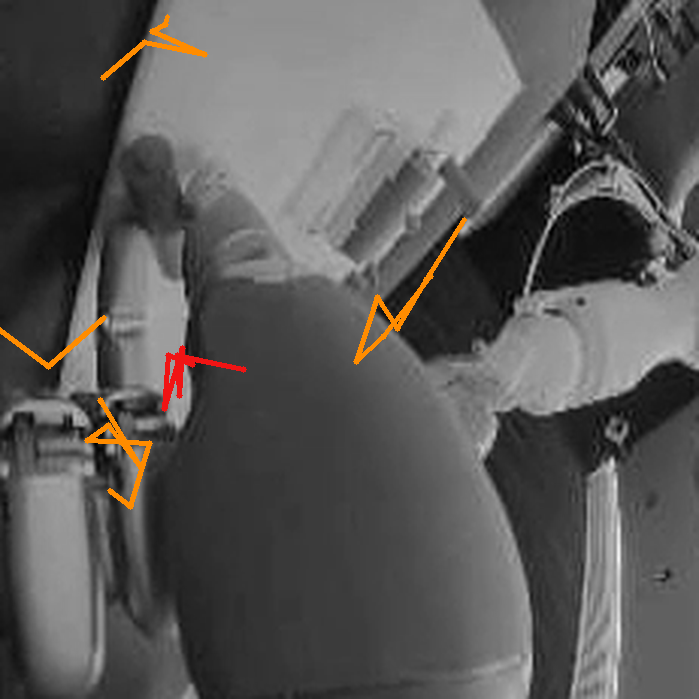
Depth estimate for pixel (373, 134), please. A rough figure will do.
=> about 18 cm
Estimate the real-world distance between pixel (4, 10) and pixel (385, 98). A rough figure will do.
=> about 17 cm
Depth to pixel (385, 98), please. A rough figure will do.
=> about 18 cm
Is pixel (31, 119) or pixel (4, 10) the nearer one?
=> pixel (4, 10)
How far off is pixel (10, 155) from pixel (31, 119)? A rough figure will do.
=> about 1 cm
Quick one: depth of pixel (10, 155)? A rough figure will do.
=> about 7 cm
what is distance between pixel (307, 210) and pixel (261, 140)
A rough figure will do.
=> about 6 cm
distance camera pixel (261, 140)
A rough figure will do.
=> about 14 cm
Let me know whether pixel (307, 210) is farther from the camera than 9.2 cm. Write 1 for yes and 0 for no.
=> 1
